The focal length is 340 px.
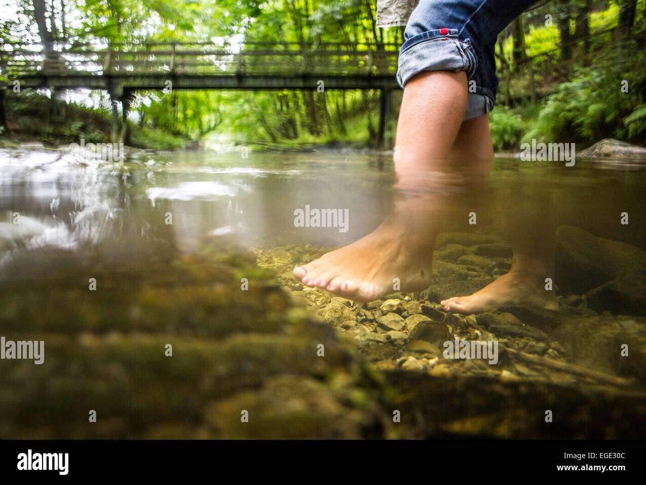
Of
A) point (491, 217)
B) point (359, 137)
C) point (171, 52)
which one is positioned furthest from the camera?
point (359, 137)

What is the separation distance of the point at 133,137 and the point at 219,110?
143 inches

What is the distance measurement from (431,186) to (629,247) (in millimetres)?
892

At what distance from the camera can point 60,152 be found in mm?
1846

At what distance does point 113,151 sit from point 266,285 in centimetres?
274

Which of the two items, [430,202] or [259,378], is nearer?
[259,378]

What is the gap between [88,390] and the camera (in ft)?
0.91

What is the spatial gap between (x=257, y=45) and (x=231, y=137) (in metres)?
3.38

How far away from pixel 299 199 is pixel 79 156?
4.68 ft

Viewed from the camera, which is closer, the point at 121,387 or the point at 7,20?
the point at 121,387

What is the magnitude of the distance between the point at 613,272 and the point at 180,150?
406cm

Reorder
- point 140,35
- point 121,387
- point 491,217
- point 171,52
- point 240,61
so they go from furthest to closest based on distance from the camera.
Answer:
1. point 240,61
2. point 171,52
3. point 140,35
4. point 491,217
5. point 121,387

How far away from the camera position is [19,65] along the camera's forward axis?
7.08 feet

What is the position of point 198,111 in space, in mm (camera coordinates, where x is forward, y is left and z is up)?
(7056, 2549, 2688)

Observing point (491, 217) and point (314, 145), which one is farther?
point (314, 145)

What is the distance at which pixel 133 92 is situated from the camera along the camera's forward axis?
3908 millimetres

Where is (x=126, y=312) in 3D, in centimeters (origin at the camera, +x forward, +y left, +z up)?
(36, 20, -7)

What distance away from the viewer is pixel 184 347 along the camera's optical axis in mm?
320

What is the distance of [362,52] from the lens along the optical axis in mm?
4651

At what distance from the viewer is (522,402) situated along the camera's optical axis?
1.40 ft

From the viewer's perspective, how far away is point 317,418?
0.29m

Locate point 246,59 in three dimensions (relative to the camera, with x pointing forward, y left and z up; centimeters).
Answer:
(478, 106, 254)

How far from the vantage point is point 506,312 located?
85 cm
